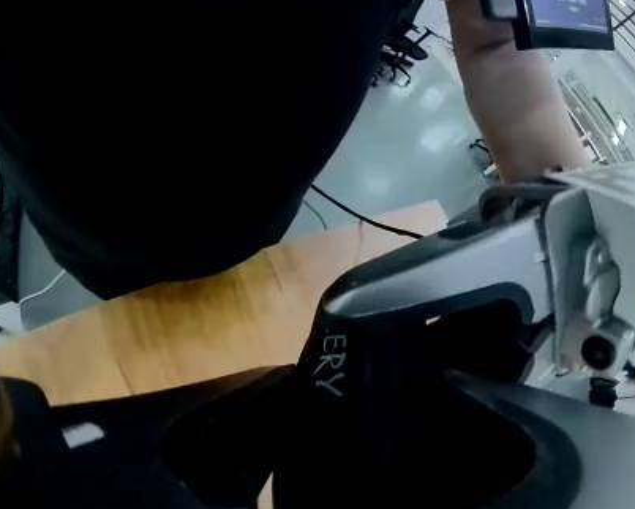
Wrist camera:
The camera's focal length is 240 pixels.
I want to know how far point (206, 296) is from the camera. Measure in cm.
I'd say 35.1 cm.

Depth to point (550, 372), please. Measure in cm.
8.7 cm, roughly.

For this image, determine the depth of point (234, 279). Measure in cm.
Around 37.0 cm.

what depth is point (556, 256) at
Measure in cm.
Roughly 7.3 cm from the viewpoint.

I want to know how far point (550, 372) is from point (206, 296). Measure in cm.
Estimated: 39.5 cm.

